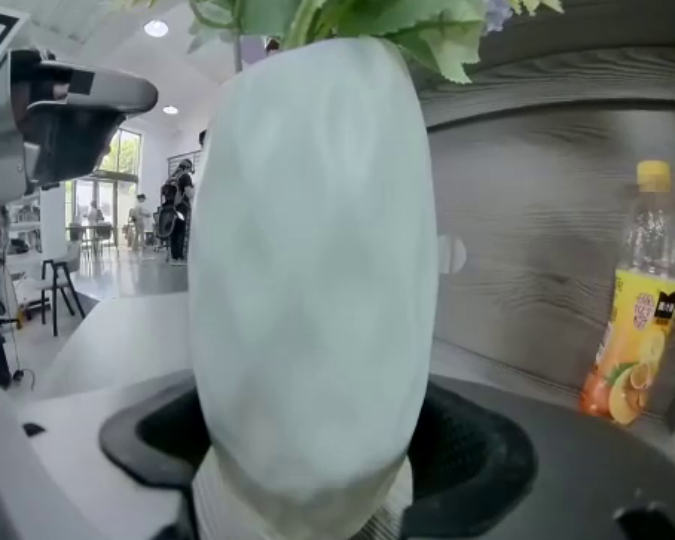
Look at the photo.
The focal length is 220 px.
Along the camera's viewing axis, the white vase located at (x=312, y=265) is 5.8 cm out.
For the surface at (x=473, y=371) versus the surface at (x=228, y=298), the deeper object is the surface at (x=473, y=371).
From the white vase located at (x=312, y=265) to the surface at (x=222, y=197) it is 3.3 cm.
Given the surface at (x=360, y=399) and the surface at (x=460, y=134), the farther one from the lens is the surface at (x=460, y=134).
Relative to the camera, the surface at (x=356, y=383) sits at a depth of 6.1 cm.
